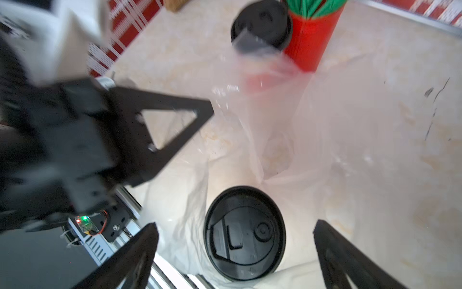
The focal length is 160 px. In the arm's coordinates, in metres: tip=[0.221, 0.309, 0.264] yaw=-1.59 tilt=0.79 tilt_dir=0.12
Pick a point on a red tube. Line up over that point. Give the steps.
Red tube: pixel (309, 42)
Going straight down, the gripper lands at: (250, 209)
Error right in the picture ≈ 0.115 m
Error up in the picture ≈ 0.263 m
Picture right, in the arm's axes = (cos(yaw), sin(yaw)) = (cos(-1.59), sin(-1.59)) = (-0.019, -1.000)
Picture up, in the arm's axes = (-sin(yaw), cos(yaw)) = (1.000, -0.019)
Move = error right * picture right + error up * picture up = 0.115 * (-0.019, -1.000) + 0.263 * (1.000, -0.019) = (0.261, -0.120) m
Target = tip + move = (0.221, 0.309) + (0.261, -0.120) = (0.482, 0.189) m
Distance to move = sqrt(0.261^2 + (-0.120)^2) = 0.287 m
Lined up before the move (within 0.02 m)? 0.287 >= 0.02, so no
